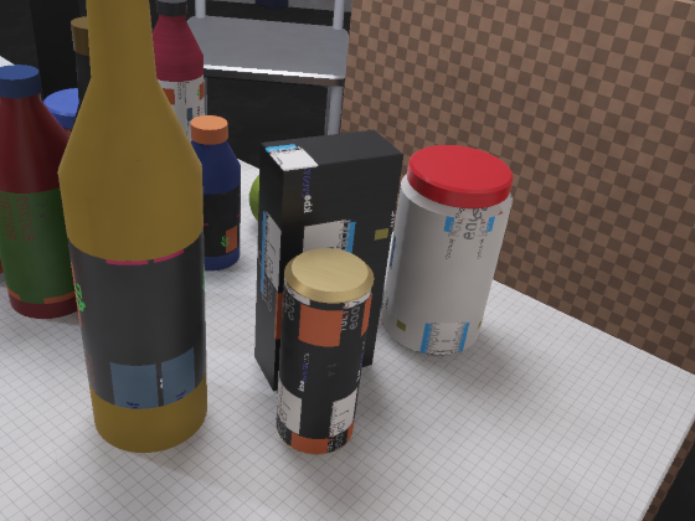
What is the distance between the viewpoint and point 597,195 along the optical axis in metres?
0.936

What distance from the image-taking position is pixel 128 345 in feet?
1.332

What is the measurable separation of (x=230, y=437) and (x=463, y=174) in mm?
242

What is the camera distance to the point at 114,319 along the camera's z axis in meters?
0.396

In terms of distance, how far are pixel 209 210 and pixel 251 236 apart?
3.71 inches

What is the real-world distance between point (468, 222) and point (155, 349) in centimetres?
22.5

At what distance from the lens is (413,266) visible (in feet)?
1.711

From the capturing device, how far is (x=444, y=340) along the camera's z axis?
21.59 inches

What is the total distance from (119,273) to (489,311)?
347 mm

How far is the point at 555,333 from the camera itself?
0.603 m

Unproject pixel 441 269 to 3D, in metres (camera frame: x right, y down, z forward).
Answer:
(0.068, 0.007, 0.512)

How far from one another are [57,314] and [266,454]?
216mm

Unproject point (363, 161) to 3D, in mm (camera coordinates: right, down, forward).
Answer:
(10, -61, 437)

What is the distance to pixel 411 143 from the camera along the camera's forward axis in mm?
1090

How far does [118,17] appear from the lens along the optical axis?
327mm

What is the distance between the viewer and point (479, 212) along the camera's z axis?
1.609ft

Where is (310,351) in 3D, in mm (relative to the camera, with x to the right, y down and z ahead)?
(-21, 54, 416)
